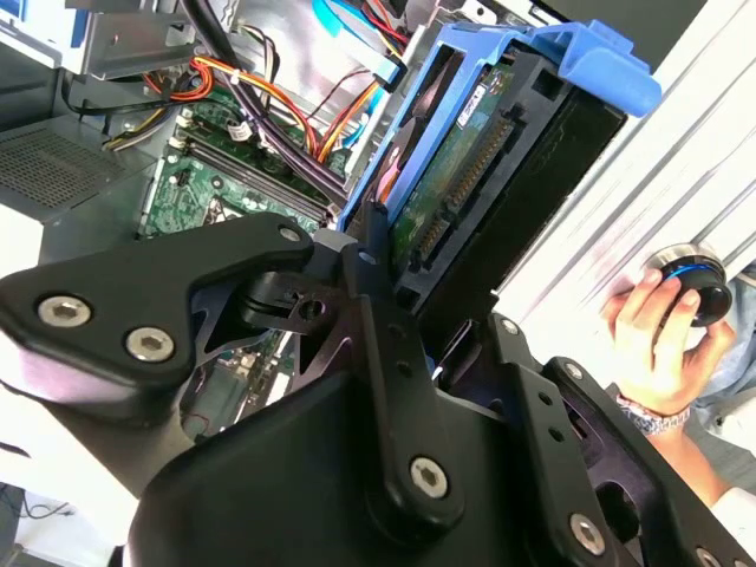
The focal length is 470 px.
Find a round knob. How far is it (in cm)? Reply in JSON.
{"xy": [691, 262], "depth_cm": 41.4}
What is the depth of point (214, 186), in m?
0.423
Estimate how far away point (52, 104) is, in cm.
40.5
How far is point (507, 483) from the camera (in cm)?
7.9
